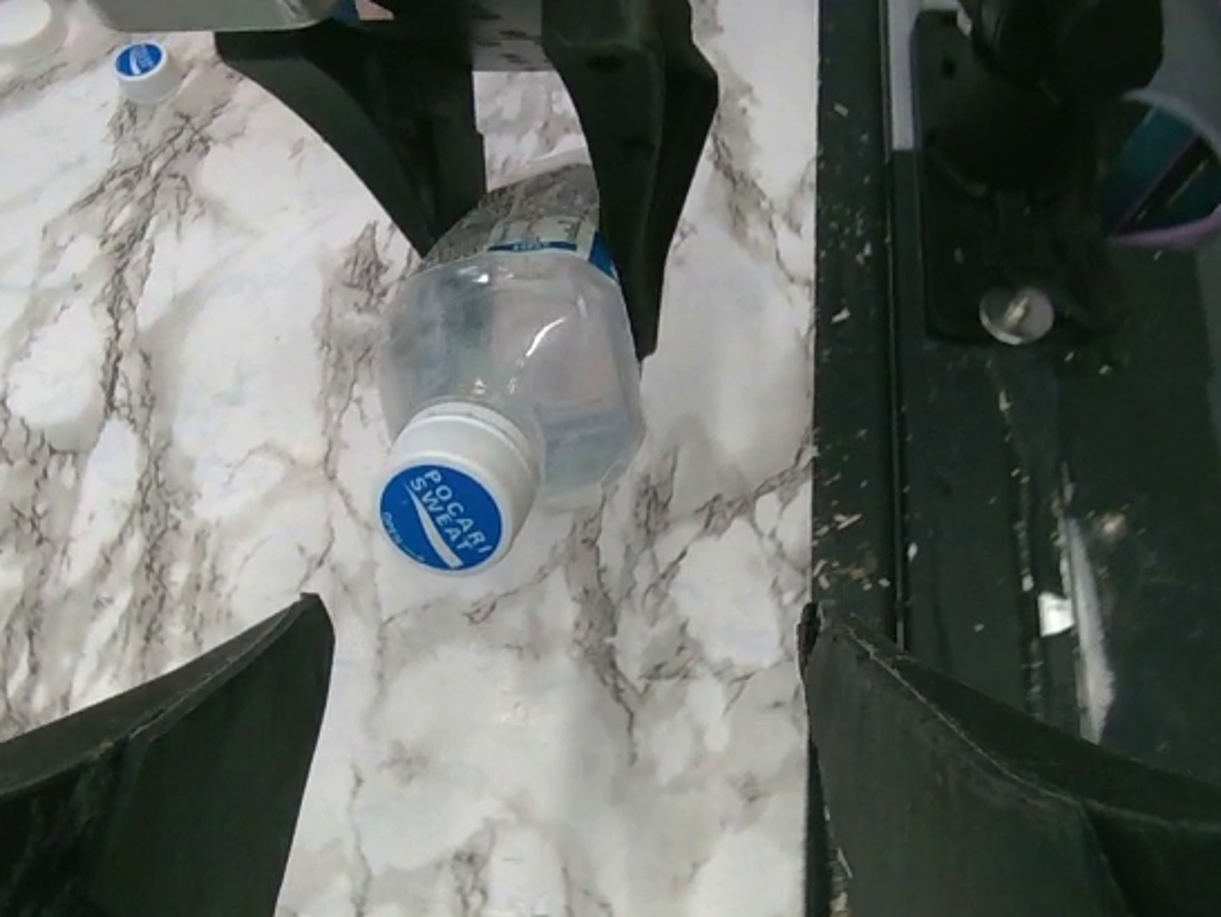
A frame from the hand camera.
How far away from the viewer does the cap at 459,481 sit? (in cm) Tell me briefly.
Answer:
Relative to the camera, the cap at 459,481 sits at a depth of 16.6 cm.
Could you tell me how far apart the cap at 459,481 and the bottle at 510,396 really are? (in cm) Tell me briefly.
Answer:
The 3D distance between the cap at 459,481 and the bottle at 510,396 comes to 2.8 cm.
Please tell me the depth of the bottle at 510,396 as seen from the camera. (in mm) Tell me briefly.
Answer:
The range from the camera to the bottle at 510,396 is 186 mm.
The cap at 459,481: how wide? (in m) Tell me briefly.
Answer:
Edge to edge, the cap at 459,481 spans 0.029 m.
